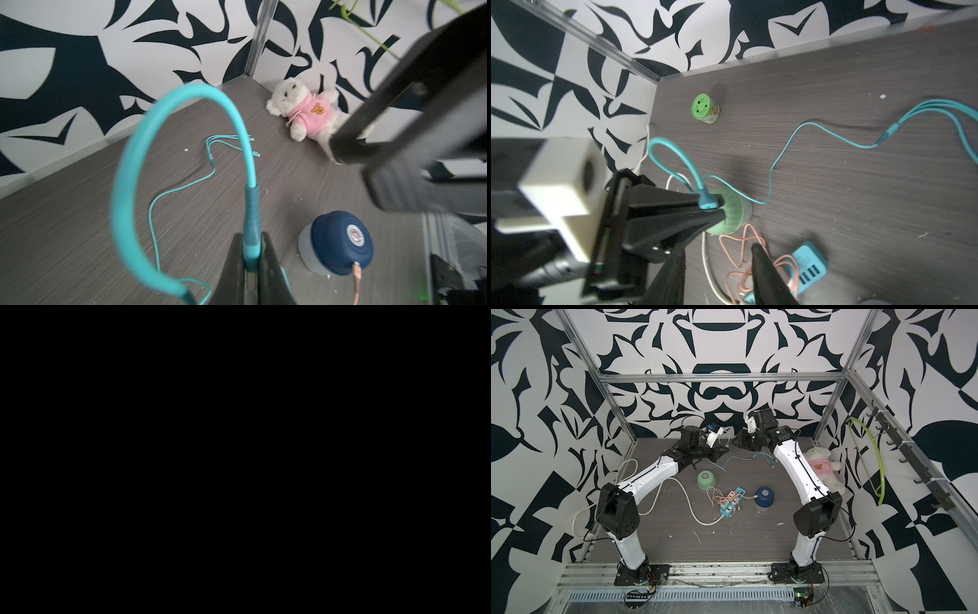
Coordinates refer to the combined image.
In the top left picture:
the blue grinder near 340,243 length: 13 centimetres
